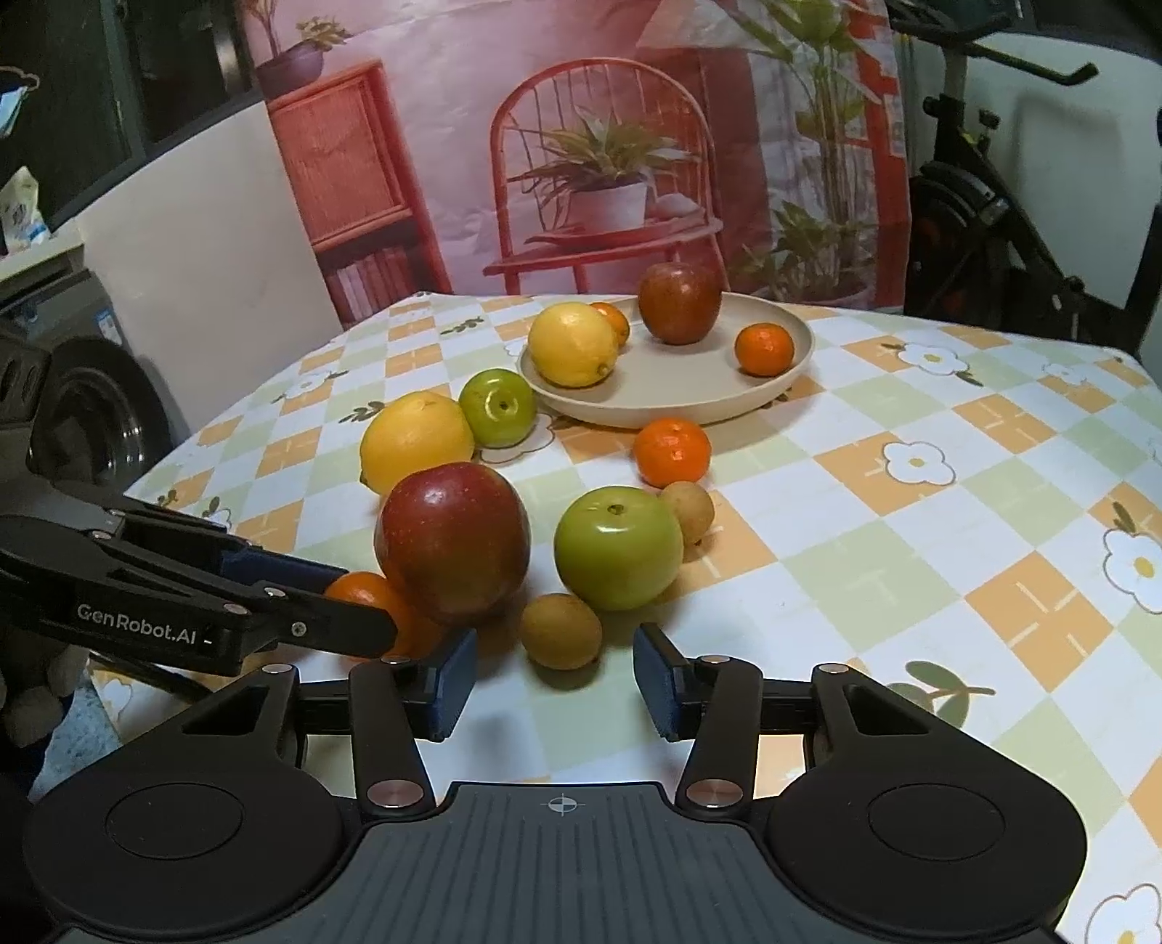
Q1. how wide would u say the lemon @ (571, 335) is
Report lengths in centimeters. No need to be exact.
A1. ~6 centimeters

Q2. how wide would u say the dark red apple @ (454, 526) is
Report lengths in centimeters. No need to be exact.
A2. ~6 centimeters

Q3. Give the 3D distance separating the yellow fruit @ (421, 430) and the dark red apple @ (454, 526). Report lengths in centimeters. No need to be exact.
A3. ~10 centimeters

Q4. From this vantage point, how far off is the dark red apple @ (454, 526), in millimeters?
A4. ~176 millimeters

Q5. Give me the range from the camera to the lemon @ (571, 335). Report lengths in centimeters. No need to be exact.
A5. ~32 centimeters

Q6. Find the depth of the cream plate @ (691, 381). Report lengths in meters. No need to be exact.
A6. ~0.33 meters

